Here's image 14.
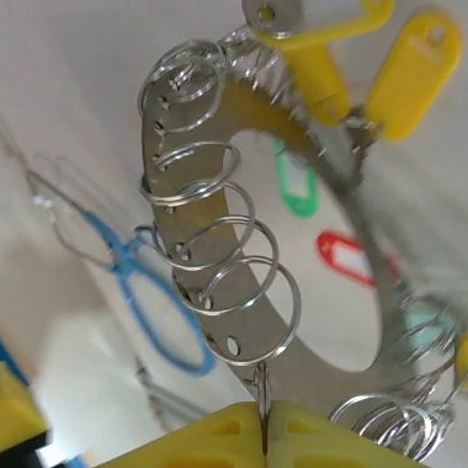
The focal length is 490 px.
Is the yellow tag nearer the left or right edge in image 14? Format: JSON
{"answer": "right"}
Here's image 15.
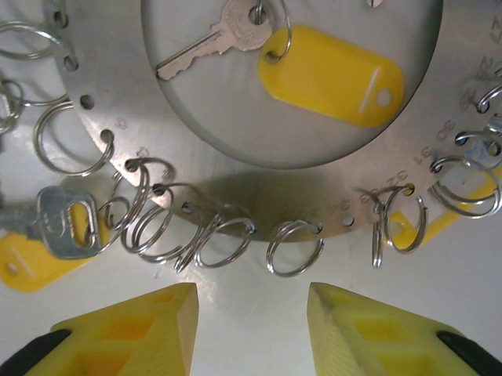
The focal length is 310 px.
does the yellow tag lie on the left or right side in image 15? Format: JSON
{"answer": "right"}
